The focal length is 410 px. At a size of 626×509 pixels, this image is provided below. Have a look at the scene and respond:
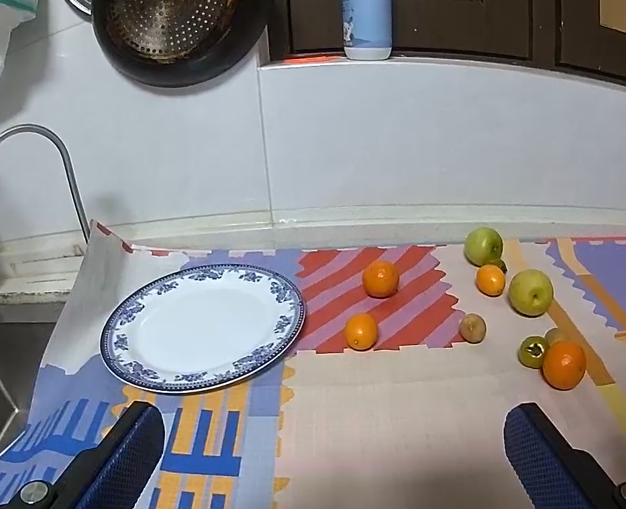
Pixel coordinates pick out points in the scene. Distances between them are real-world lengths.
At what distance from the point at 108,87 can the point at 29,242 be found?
11.67 inches

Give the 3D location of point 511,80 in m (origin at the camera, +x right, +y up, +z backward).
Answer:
(0.243, 0.223, -0.441)

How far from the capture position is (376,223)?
526 millimetres

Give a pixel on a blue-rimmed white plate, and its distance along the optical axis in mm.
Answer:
(202,326), 419 mm

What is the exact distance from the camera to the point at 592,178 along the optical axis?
0.49 m

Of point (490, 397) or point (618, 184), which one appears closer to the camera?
point (490, 397)

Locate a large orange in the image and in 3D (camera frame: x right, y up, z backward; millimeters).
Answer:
(565, 364), at (208, -87, -286)

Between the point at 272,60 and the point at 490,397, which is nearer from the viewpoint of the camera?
the point at 490,397

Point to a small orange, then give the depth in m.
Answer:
(492, 281), 0.424 m

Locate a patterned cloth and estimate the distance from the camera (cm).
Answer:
(392, 436), 28.0 cm

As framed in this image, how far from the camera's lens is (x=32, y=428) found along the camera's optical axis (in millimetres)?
319

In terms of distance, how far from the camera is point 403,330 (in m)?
0.39

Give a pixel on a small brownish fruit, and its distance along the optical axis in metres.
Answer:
[473,328], 0.361 metres

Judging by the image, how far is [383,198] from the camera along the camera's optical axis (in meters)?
0.53

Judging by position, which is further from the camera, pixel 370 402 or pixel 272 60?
pixel 272 60

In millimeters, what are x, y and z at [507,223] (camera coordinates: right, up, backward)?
(262, 45, -515)

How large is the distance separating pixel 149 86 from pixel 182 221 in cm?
19.0

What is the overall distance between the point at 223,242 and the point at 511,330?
0.37m

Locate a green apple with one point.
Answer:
(484, 244)

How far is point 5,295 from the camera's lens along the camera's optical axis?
0.53 m

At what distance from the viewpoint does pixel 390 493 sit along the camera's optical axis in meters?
0.24

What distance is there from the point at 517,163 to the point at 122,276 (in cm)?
53.9

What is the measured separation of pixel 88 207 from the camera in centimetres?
54.1
